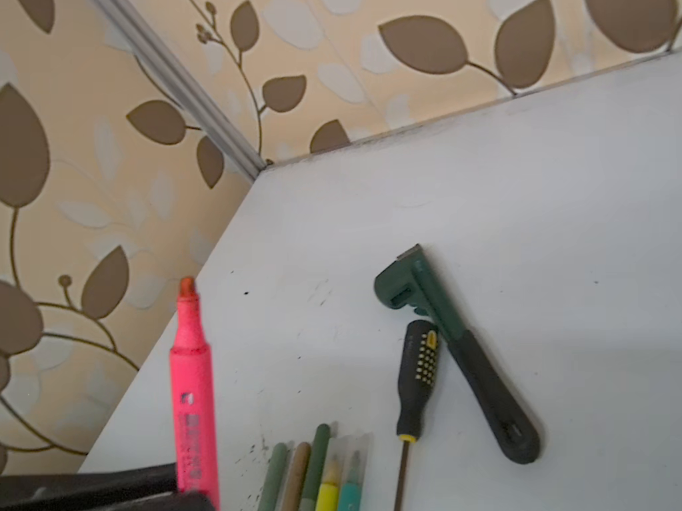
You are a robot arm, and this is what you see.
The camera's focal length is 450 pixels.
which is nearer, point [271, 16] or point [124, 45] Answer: Point [271, 16].
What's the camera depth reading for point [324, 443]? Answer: 14.7 inches.
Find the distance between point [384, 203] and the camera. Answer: 21.8 inches.
